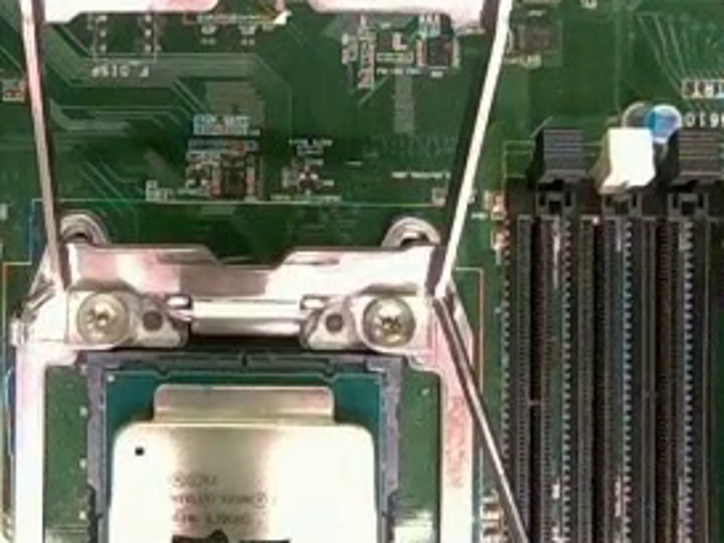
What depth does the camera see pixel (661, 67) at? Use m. Pixel (661, 67) sits about 0.185 m away.
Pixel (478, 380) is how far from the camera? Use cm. Its depth is about 18.1 cm.
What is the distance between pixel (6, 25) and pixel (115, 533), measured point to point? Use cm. Somewhere around 8.6 cm.
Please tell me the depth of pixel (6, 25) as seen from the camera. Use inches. Estimated at 6.6 in.
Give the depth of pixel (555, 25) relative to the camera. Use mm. Pixel (555, 25) sits about 182 mm away.
